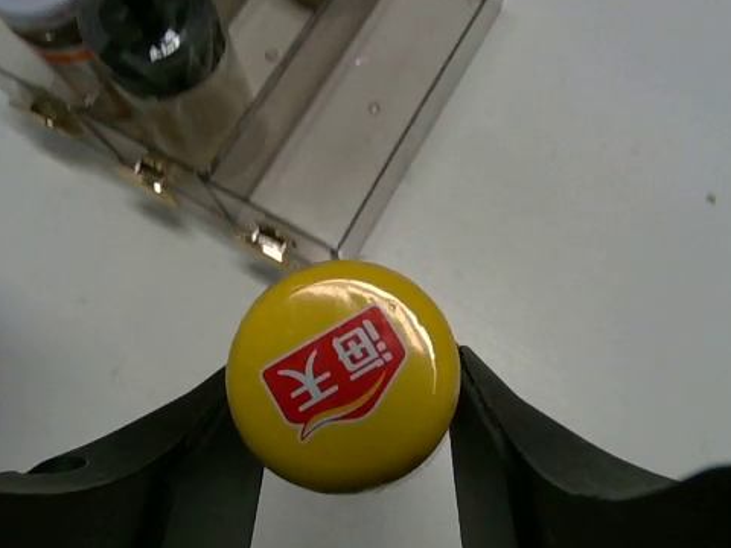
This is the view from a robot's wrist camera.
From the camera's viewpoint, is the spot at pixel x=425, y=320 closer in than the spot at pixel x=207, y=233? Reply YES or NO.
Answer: YES
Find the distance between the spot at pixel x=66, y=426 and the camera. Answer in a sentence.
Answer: The z-distance from the camera to the spot at pixel x=66, y=426 is 34.0 centimetres.
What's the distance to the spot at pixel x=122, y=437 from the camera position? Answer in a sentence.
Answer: The picture puts the spot at pixel x=122, y=437 at a depth of 8.9 centimetres.
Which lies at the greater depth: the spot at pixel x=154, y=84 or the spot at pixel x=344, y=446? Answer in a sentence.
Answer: In this photo, of the spot at pixel x=154, y=84 and the spot at pixel x=344, y=446, the more distant one is the spot at pixel x=154, y=84.
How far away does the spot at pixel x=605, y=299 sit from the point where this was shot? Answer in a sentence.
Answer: The spot at pixel x=605, y=299 sits 35.0 centimetres from the camera.
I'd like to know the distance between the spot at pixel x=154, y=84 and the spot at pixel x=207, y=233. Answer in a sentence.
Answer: The vector from the spot at pixel x=154, y=84 to the spot at pixel x=207, y=233 has a length of 10.9 centimetres.
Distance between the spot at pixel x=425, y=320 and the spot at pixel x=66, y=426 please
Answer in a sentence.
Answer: The straight-line distance between the spot at pixel x=425, y=320 and the spot at pixel x=66, y=426 is 30.8 centimetres.
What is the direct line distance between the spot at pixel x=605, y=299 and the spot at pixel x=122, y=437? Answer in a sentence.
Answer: The vector from the spot at pixel x=605, y=299 to the spot at pixel x=122, y=437 has a length of 31.7 centimetres.
